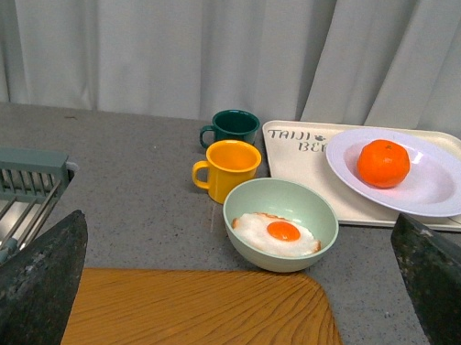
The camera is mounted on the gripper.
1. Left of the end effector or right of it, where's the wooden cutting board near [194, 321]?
left
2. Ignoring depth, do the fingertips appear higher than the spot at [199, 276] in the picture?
yes
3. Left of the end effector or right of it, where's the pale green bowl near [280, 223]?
right
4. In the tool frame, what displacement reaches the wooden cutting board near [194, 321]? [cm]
left 1.8 centimeters, then down 25.4 centimeters, then forward 15.2 centimeters
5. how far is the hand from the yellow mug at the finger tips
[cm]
38.8 centimeters
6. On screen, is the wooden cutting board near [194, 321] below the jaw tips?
yes
